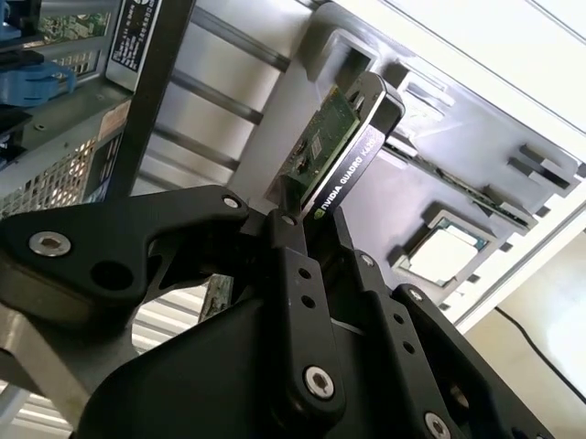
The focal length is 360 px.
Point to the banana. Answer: No banana in this image.
